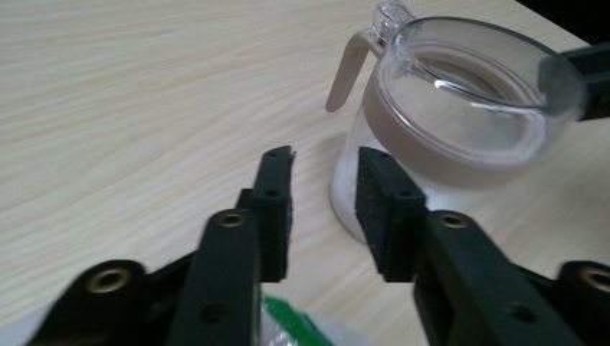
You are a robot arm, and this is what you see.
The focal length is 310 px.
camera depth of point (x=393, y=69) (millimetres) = 121
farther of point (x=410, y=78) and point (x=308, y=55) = point (x=308, y=55)
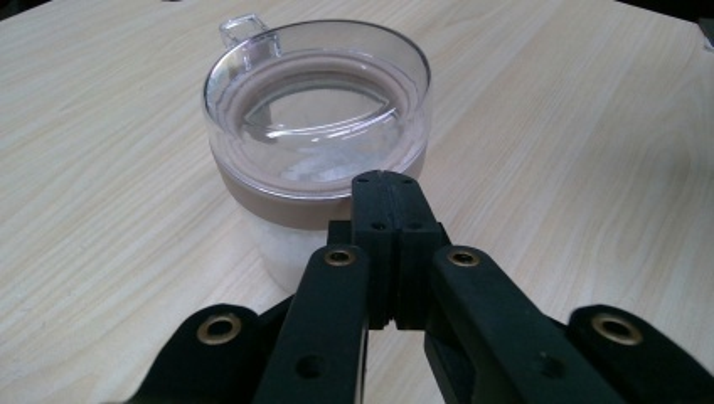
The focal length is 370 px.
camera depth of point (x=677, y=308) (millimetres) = 186
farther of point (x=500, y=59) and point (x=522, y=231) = point (x=500, y=59)
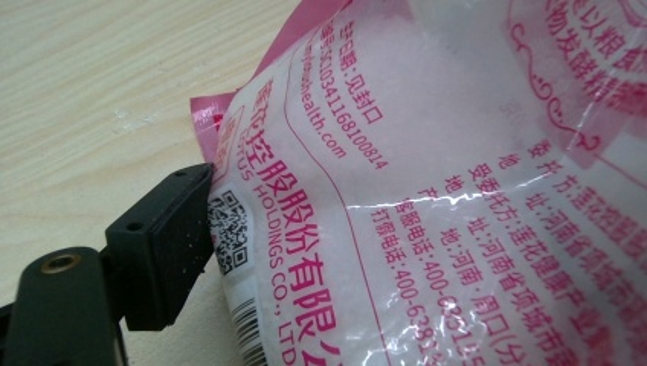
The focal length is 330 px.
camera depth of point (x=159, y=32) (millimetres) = 177
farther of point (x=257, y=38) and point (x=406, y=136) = point (x=257, y=38)
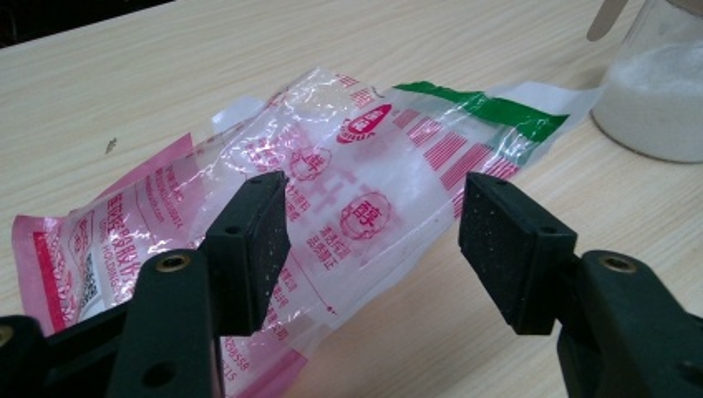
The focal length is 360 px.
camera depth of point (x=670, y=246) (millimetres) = 175
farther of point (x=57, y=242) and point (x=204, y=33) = point (x=204, y=33)
